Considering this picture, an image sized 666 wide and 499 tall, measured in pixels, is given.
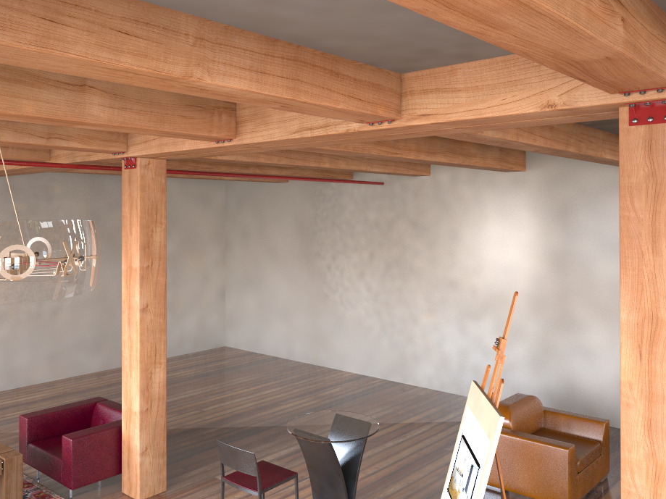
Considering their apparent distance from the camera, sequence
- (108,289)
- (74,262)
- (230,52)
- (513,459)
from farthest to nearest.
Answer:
(108,289) → (513,459) → (230,52) → (74,262)

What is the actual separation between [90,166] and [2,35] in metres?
4.46

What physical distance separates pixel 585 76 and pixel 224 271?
34.4 ft

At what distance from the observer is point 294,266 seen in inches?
444

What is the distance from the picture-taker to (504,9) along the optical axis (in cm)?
168

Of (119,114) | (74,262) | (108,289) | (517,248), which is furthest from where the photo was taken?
(108,289)

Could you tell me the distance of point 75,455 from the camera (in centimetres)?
577

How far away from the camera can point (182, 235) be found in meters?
11.7

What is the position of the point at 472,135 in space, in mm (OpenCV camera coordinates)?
(976, -803, 4461)

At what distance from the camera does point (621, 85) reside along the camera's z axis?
107 inches

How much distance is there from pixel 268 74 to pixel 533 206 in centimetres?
619

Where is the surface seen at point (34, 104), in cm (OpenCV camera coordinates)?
(-167, -81, 355)

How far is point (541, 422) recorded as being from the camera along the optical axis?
655 centimetres

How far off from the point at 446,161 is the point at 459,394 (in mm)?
3843

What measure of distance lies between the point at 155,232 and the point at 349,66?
125 inches

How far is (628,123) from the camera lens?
300cm

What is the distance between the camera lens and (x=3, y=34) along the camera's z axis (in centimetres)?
203

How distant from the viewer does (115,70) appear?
241cm

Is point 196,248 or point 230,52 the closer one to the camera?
point 230,52

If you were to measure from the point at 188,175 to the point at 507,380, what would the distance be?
5.44m

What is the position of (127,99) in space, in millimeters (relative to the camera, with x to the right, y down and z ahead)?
(-1291, -944, 3988)

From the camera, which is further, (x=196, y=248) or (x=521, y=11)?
(x=196, y=248)
